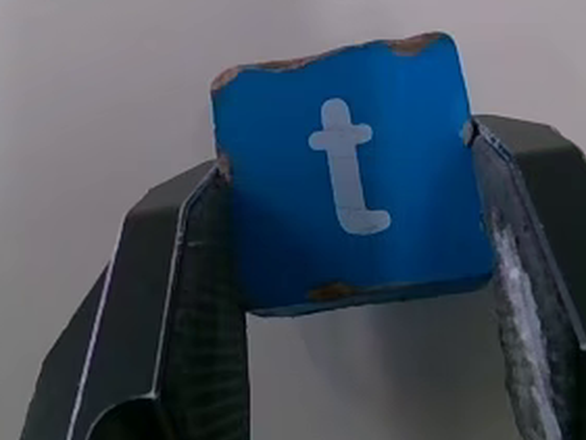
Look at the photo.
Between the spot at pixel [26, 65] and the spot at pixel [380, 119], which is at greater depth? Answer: The spot at pixel [26, 65]
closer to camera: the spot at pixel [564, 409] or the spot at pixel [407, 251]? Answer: The spot at pixel [564, 409]
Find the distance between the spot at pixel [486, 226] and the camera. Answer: 3.8 in
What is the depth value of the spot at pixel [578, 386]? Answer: 2.6 in
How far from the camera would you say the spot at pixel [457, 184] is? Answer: 3.9 in
